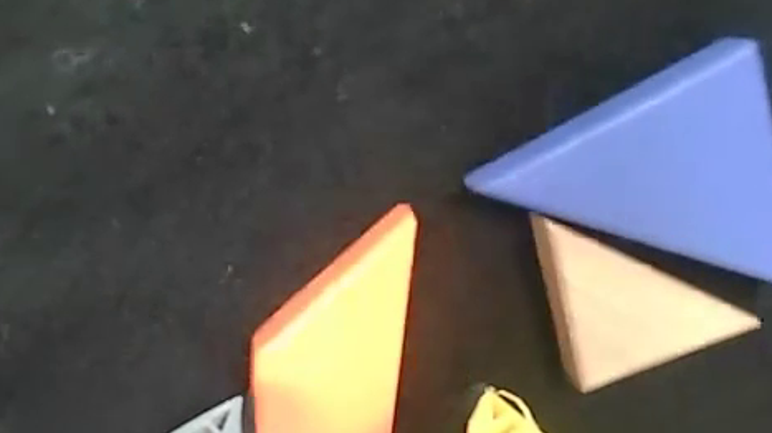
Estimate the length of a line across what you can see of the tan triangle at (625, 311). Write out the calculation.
True span ≈ 2.5 cm
Edges: (587, 393), (648, 264)
Span in the image = √((648 - 587)² + (393 - 264)²) = 143 px
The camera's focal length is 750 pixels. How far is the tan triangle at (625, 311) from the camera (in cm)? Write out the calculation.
Depth = focal length × true span / span in the image = 750 × 2.5 / 143 = 13.1 cm
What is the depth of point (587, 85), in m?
0.122
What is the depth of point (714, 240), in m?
0.129
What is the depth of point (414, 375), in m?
0.139
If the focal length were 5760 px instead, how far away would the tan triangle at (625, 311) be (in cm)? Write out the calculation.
Depth = focal length × true span / span in the image = 5760 × 2.5 / 143 = 100.7 cm
